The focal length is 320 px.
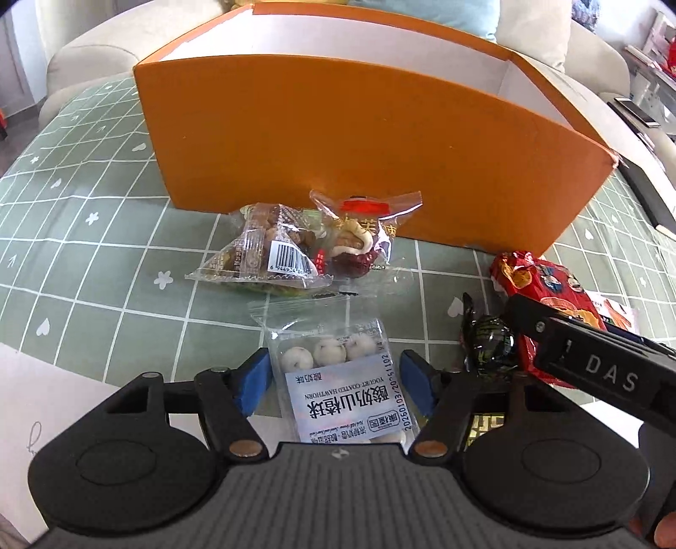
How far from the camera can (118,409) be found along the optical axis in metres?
0.07

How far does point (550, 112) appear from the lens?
0.632 feet

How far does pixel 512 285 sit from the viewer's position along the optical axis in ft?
0.58

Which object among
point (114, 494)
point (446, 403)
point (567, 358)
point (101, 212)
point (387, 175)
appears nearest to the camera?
point (114, 494)

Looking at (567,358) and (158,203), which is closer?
(567,358)

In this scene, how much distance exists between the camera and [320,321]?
0.580 feet

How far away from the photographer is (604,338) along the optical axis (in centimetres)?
9.5

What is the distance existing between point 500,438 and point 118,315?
0.20 metres

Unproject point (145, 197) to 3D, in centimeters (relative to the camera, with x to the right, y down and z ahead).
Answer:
(-15.6, -6.8, 21.1)

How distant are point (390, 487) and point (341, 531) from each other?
0.55 inches

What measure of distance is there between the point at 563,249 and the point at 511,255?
9.7 centimetres

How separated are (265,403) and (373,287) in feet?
0.31

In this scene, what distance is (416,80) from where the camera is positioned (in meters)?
0.12

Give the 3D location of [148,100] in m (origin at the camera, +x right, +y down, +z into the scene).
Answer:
(-0.106, -0.101, 0.129)

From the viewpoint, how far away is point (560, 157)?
0.14 meters

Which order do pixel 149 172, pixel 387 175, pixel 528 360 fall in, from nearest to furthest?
1. pixel 528 360
2. pixel 387 175
3. pixel 149 172

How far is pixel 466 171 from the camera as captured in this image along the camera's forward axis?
0.521 ft

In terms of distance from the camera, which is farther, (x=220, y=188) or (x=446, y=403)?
(x=220, y=188)

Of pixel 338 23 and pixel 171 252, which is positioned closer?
pixel 171 252

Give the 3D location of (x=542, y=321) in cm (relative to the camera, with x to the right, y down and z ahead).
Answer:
(9.4, 1.8, 12.4)

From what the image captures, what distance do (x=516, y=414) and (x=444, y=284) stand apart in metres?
0.14

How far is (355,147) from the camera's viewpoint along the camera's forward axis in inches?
6.10

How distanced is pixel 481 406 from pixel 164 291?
180 mm
